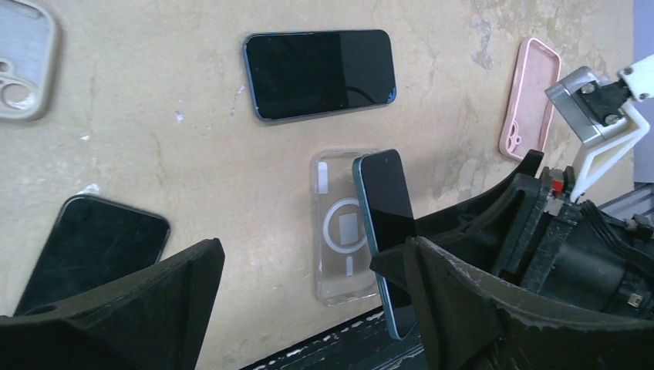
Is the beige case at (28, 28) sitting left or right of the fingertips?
left
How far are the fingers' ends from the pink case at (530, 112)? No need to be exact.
approximately 41 cm
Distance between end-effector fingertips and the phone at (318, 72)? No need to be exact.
approximately 20 cm
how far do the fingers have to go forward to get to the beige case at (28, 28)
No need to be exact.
approximately 14 cm
